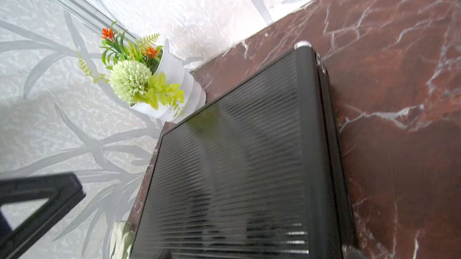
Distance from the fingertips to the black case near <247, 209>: 67 millimeters.
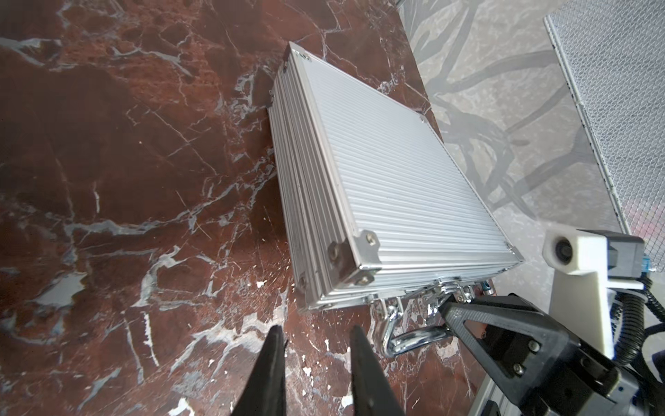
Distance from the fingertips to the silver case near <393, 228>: 73 millimeters.
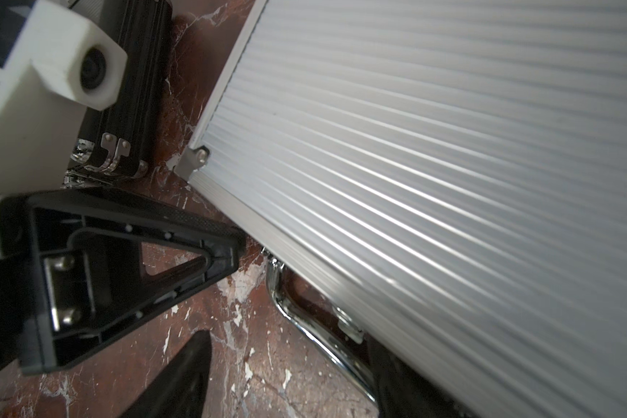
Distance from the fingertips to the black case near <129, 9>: 311 millimeters.
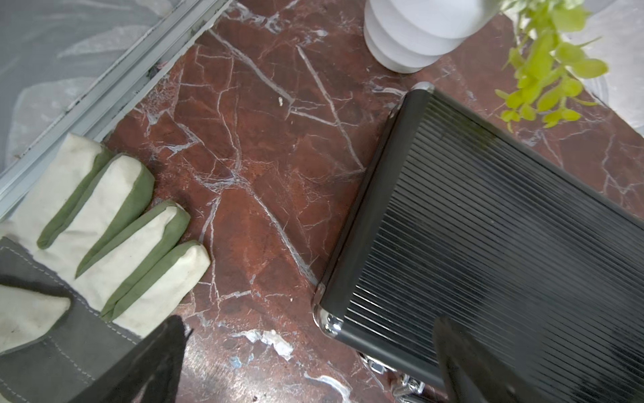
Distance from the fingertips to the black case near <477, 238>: 150 millimeters.
